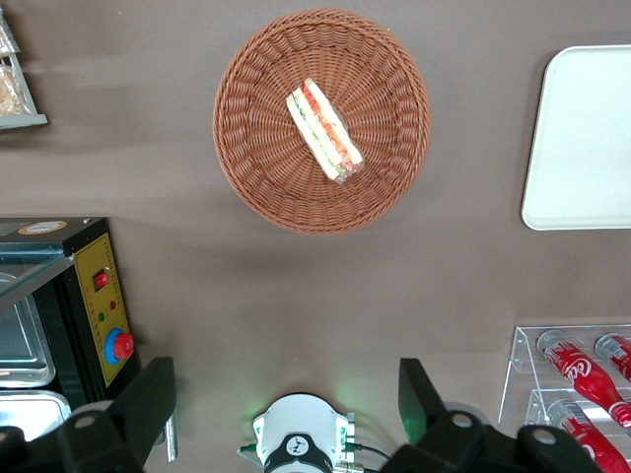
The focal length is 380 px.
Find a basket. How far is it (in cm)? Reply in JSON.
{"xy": [258, 163], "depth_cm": 57.3}
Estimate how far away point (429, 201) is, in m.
0.61
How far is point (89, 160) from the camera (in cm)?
58.7
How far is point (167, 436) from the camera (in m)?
0.72
